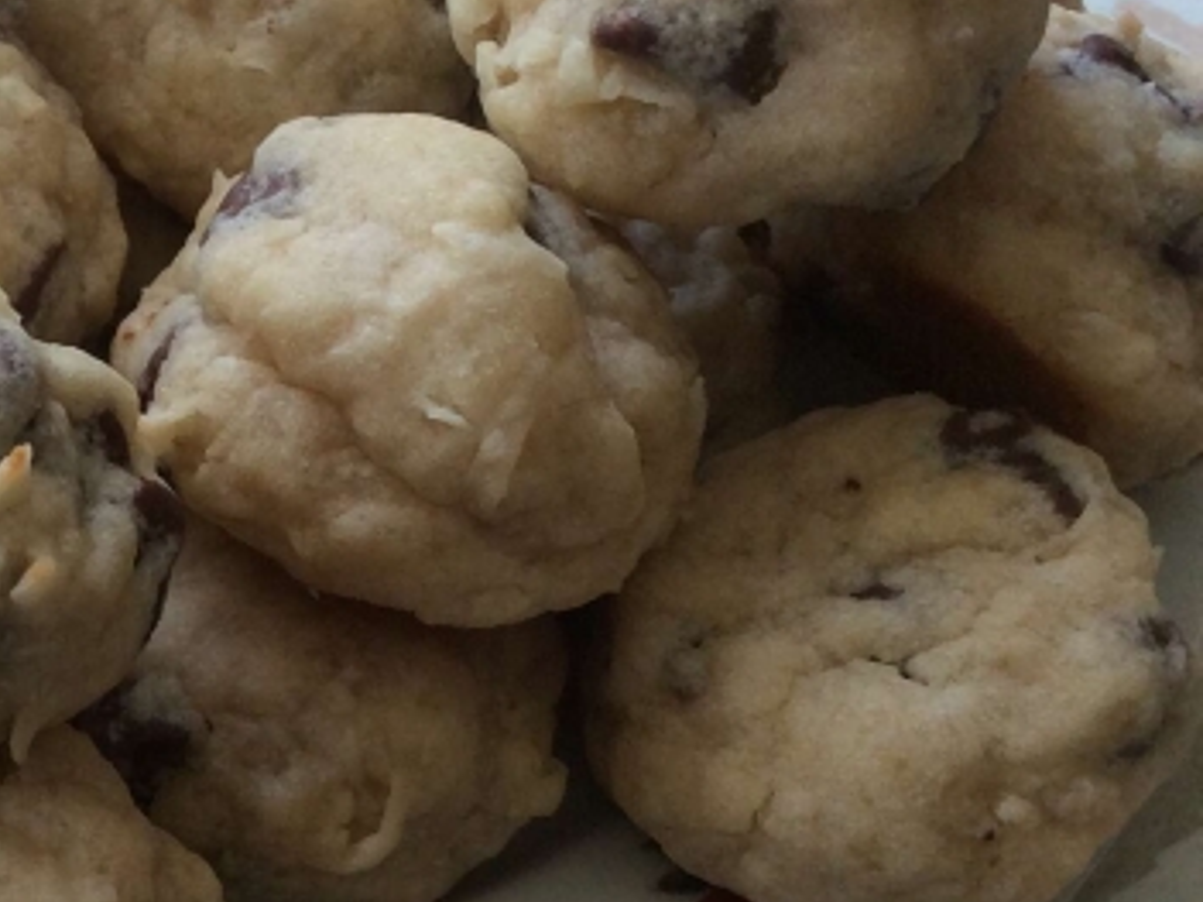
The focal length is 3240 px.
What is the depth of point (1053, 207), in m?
0.267
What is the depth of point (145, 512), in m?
0.237
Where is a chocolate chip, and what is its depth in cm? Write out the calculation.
Location: (700, 46)
Edge pixels: (591, 25), (783, 63)
Span in pixels = sqrt((783 - 591)^2 + (63 - 25)^2) = 196 px
Actual span ≈ 1.5 cm
Distance from the camera = focal length * actual span / span in pixels = 3240 * 1.5 / 196 = 24.8 cm
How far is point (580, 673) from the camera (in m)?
0.276
